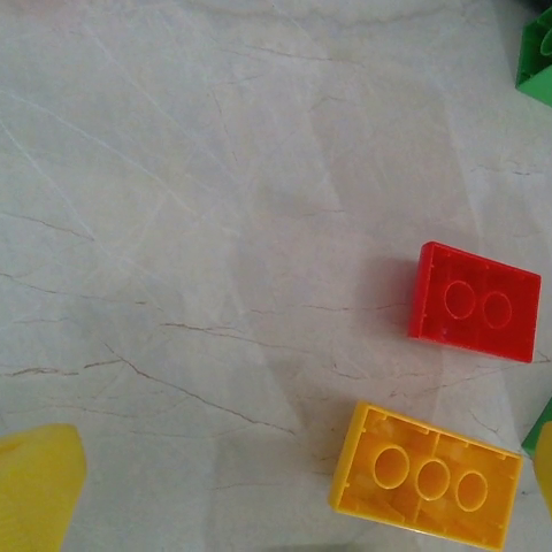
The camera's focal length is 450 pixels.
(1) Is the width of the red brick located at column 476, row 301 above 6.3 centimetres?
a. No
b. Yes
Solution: a
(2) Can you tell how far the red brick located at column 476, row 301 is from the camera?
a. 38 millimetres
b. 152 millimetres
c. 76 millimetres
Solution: b
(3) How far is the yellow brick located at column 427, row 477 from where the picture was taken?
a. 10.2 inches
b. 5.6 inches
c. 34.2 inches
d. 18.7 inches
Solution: b
